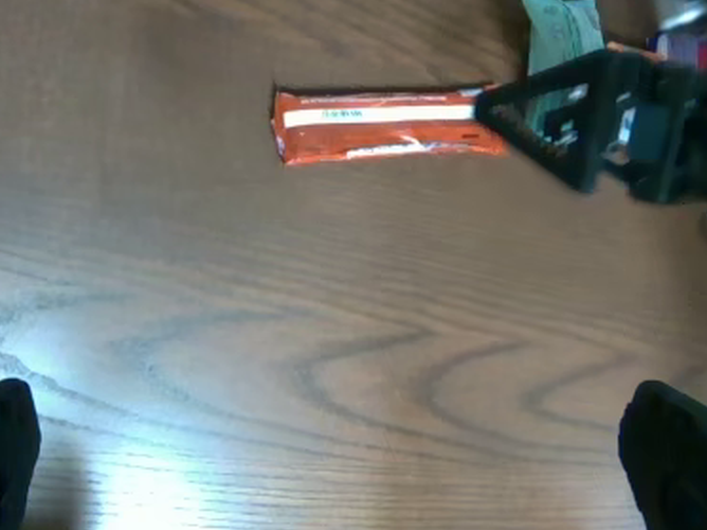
Distance between end-effector fingertips and the pale green packet at (558,25)?
1) 0.423 metres
2) 0.196 metres

1) 0.423 metres

